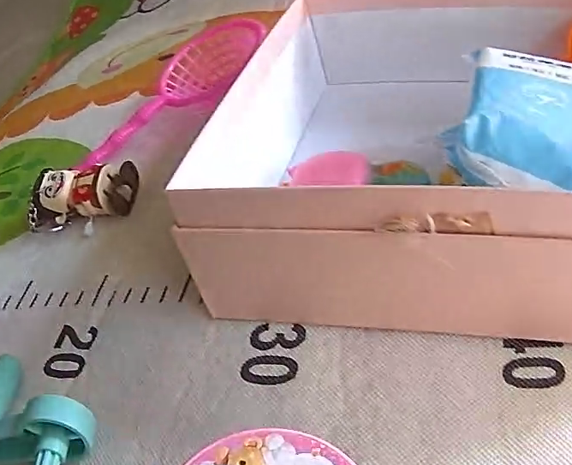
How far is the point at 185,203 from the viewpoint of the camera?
23.0cm

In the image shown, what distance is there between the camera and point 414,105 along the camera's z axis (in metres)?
0.362

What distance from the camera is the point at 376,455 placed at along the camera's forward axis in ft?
0.671

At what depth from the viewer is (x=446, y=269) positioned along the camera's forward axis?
21.2 centimetres

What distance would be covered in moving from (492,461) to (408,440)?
0.030m

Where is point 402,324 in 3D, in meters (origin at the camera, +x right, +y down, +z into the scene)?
(0.044, 0.034, 0.238)

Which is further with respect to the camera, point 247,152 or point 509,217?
point 247,152

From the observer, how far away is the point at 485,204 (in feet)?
0.629

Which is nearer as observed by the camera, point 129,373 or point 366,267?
point 366,267

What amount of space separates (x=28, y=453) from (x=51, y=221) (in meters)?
0.159

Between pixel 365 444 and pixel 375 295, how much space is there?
0.054 metres

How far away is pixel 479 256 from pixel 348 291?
53 millimetres

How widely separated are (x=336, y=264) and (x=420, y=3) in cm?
19.9

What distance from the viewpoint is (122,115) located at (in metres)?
0.447

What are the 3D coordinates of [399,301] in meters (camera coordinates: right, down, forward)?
(0.041, 0.025, 0.229)

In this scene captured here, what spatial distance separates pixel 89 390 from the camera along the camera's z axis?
258mm

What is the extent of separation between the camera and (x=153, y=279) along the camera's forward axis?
30.2cm

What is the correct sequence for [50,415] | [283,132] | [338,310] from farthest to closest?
[283,132]
[338,310]
[50,415]

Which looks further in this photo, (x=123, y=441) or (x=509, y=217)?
(x=123, y=441)

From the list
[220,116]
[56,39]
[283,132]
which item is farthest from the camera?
[56,39]

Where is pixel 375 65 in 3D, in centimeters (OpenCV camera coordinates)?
(5.5, -10.4, 38.3)

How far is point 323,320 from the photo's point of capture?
251 millimetres

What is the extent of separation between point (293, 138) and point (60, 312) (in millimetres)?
154
